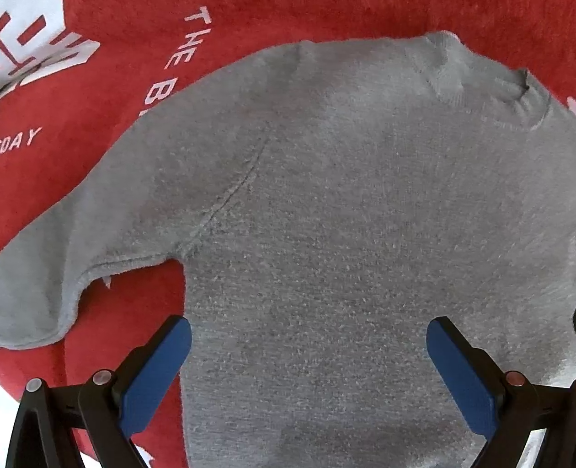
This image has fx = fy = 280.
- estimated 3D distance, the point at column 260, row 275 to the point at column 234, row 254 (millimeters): 23
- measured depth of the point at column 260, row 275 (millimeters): 179
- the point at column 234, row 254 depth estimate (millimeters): 186
